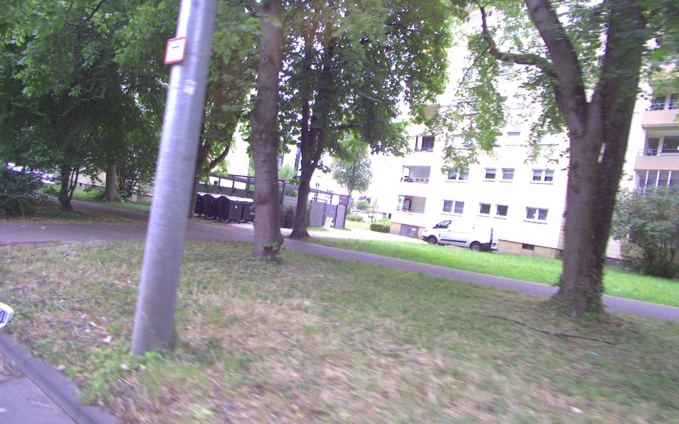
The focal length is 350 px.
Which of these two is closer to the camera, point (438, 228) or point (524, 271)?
point (524, 271)

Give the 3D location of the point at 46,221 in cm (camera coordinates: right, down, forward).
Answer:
(-919, 1, 1090)

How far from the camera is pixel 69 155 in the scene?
38.2ft

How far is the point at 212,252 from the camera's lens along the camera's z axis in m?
8.64

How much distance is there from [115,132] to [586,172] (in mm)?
15856

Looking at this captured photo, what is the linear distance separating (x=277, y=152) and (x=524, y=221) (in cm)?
2216

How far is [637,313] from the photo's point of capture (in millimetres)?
8025

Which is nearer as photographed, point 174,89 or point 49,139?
point 174,89

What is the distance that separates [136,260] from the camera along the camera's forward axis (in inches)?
257

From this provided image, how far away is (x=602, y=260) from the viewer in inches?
268

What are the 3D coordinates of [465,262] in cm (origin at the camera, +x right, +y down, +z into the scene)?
(507, 161, 1419)

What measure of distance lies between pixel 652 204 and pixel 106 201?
101ft

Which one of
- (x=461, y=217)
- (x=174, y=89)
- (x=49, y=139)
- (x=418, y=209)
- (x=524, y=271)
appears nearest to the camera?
(x=174, y=89)

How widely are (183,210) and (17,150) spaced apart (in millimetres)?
12753

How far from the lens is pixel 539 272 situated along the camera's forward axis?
45.4 feet

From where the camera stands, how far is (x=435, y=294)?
24.2 feet

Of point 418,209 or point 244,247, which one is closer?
point 244,247

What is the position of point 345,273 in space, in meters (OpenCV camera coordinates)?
(0.12, 1.22, 8.57)

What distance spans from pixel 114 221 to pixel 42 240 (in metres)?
5.27

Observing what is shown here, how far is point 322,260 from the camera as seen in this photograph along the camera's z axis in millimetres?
10205

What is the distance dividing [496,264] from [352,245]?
6.26 metres

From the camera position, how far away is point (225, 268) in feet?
23.7

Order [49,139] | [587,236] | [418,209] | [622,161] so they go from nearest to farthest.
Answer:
[587,236] → [622,161] → [49,139] → [418,209]
